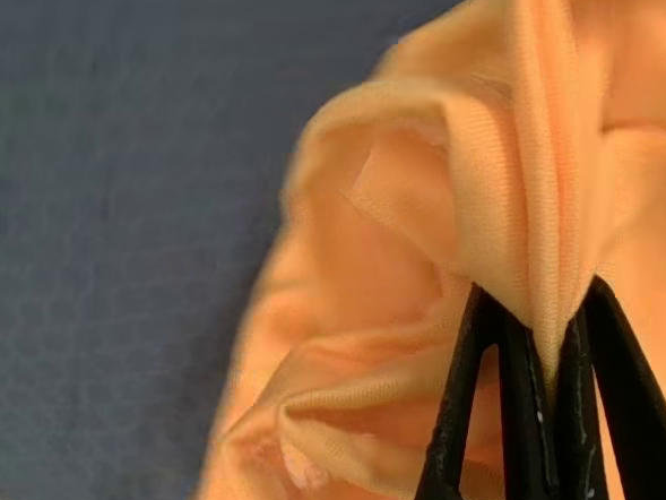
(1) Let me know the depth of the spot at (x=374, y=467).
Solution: 5.2 in.
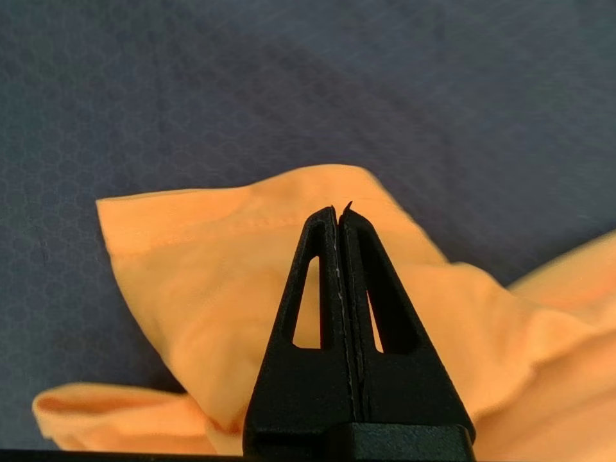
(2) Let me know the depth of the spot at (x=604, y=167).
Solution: 7.2 in.
